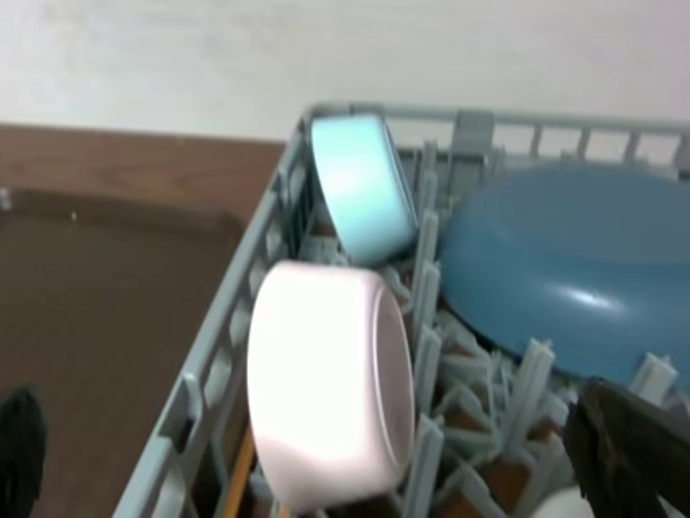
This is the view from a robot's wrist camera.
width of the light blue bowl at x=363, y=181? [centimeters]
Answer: About 5.3cm, judging by the image.
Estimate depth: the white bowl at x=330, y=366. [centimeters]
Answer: Looks like 21.0cm.
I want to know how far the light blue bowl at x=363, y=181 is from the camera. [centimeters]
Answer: Around 34.8cm.
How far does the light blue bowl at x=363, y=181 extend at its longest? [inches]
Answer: About 4.0in, I think.
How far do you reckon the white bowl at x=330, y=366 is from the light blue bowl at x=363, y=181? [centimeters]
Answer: Best guess: 16.5cm.
